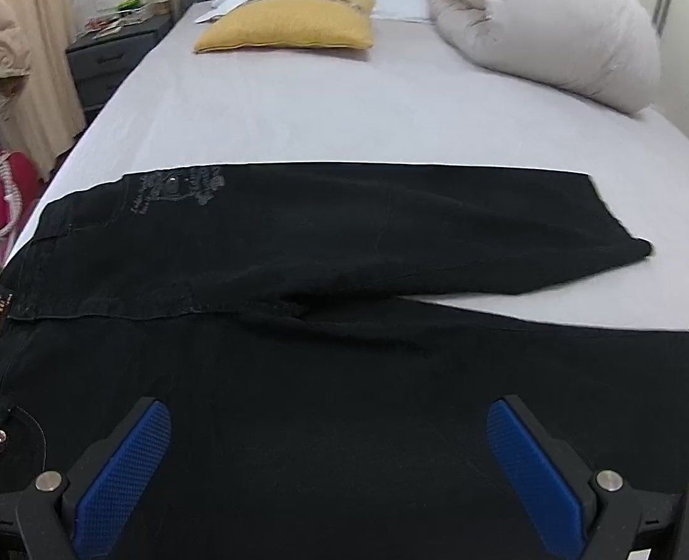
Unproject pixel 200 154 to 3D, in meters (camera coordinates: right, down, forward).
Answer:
(-0.168, -0.150, 0.419)

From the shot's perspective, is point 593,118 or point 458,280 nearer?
point 458,280

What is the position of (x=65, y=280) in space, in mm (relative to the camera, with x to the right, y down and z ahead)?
(-232, 0, 262)

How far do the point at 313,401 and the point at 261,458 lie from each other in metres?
0.050

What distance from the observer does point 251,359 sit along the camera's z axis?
25.1 cm

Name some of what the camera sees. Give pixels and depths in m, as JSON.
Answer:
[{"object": "rolled white quilt", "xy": [547, 31], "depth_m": 0.713}, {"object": "pale lilac sheet", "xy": [326, 113], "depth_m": 0.513}, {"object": "mustard-yellow rectangular cushion", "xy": [289, 25], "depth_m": 0.764}]

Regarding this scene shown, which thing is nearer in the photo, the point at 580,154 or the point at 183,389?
the point at 183,389

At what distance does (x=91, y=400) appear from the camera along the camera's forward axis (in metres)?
0.214

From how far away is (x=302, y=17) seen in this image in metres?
0.771

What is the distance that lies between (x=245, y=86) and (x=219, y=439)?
56.6 cm

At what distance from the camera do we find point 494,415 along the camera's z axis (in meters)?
0.106

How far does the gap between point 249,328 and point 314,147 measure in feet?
0.870

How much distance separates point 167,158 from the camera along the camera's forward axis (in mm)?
410

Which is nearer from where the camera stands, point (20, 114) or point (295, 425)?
point (295, 425)

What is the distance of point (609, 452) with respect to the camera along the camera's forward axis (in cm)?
22.1

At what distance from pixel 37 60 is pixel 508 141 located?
1784mm

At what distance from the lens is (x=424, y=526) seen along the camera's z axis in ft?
0.617

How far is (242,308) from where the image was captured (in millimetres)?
271
